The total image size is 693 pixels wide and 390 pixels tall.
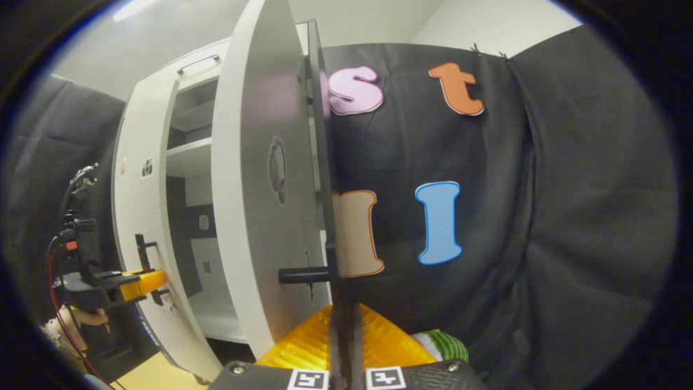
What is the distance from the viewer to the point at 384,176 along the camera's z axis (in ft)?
1.380

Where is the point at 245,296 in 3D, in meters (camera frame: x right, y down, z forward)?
(-0.035, 0.039, 0.064)

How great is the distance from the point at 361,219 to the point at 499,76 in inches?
20.73

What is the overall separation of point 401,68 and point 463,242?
1.432ft

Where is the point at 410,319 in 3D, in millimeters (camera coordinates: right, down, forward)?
(145, 309, 415)

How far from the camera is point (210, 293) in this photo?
349 mm

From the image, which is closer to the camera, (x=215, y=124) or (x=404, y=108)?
(x=215, y=124)

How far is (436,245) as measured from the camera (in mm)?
410

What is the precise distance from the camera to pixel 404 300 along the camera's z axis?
416 mm

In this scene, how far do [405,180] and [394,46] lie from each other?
1.199 feet

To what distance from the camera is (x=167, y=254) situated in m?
0.163

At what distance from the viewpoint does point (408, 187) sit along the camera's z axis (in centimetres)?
41.6

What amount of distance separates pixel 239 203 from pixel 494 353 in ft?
2.496

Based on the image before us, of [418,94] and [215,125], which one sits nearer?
[215,125]

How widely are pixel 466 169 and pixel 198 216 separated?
521 mm

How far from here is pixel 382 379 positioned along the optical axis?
0.156 ft

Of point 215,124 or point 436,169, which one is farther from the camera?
point 436,169

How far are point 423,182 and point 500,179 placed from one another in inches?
6.88

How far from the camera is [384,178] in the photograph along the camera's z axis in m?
0.421

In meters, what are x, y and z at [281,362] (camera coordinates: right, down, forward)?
(-0.025, 0.070, 0.060)

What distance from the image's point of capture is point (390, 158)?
419 millimetres
